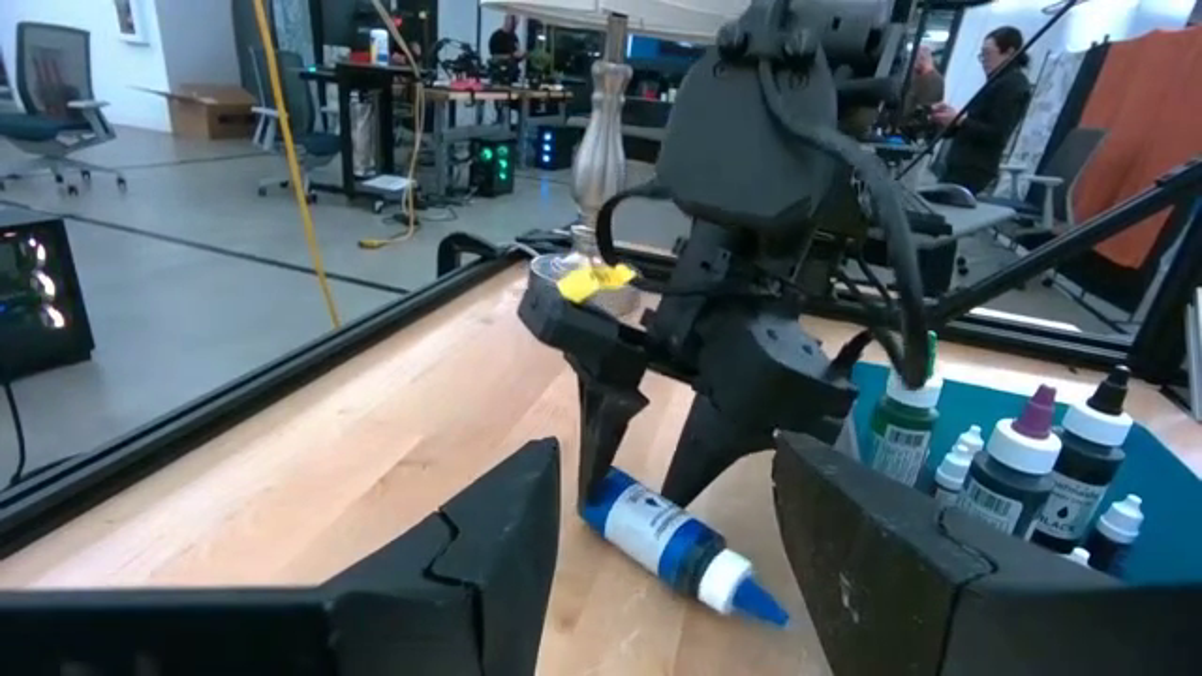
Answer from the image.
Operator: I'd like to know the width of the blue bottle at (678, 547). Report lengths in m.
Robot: Around 0.032 m
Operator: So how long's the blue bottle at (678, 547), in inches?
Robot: Around 4.2 in
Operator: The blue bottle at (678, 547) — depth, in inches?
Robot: Around 11.3 in
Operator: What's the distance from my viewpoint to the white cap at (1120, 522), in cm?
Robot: Around 32.7 cm
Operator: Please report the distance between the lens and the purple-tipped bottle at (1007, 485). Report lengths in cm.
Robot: Around 28.7 cm
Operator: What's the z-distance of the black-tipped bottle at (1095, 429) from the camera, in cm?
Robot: Around 30.9 cm
